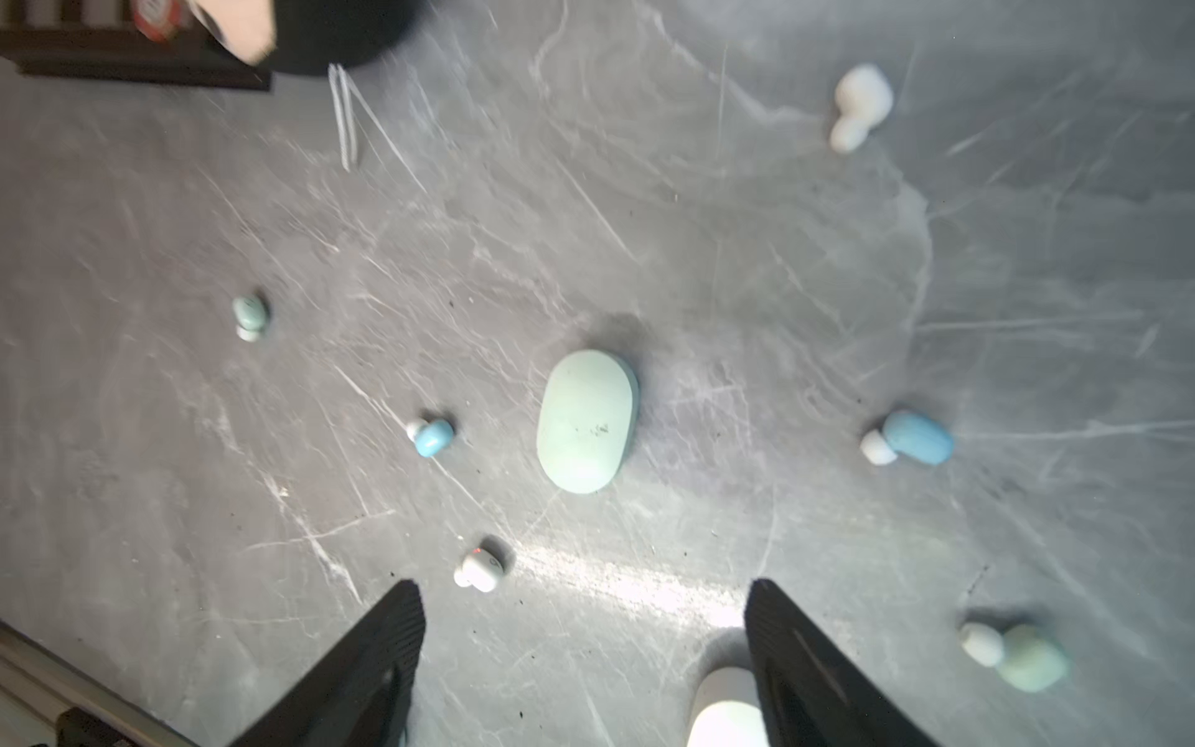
Prompt: If the mint earbud near <1021, 657> were mistakenly moved to exactly where the blue earbud near <431, 436> is, would it shift to the left or right?
Response: Left.

Prompt: Measuring how far the white earbud near <481, 568> is from the mint earbud near <1021, 657>, with the tape's end hooked on the mint earbud near <1021, 657>, which way does the tape run across the photo: left or right?
Response: Left.

Prompt: After rotating the image 180 degrees, would the white earbud near <481, 568> be shown higher than the blue earbud near <431, 436>?
Response: Yes.

